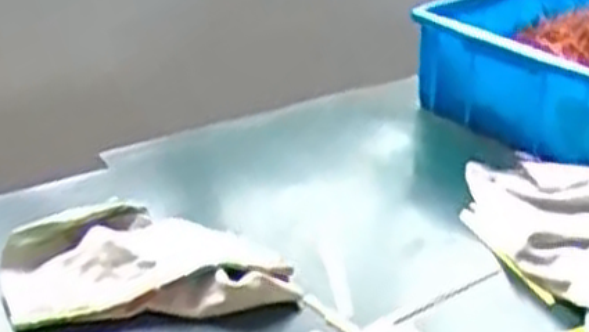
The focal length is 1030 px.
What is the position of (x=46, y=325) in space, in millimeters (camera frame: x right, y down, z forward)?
(-141, 91, 588)

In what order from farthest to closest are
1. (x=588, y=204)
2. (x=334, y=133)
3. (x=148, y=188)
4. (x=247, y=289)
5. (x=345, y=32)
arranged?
(x=345, y=32), (x=334, y=133), (x=148, y=188), (x=588, y=204), (x=247, y=289)

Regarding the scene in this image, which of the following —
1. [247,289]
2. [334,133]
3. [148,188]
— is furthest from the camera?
[334,133]

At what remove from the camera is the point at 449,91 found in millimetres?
863

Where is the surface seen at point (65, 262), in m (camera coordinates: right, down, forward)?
(-0.141, 0.059, 0.638)

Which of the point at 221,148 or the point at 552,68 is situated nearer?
the point at 552,68

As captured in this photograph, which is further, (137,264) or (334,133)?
(334,133)

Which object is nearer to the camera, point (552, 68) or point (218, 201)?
point (552, 68)

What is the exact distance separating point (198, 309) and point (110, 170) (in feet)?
0.64

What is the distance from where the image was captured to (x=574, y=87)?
76.0cm

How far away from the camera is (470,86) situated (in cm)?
83.8

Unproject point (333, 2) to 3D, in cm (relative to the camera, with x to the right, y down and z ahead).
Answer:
(5.9, -25.0, 156.8)

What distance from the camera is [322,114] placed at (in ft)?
3.00

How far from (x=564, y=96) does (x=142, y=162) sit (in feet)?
1.06

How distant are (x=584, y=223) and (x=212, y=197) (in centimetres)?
29.9

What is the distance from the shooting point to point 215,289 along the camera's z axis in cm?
61.0

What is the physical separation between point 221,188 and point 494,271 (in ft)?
0.89

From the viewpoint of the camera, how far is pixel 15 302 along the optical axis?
60.9cm

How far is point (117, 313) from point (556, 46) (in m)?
0.45

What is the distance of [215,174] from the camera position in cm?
85.3

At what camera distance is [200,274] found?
2.014 feet

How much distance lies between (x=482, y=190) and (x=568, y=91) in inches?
3.94

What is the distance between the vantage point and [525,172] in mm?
751
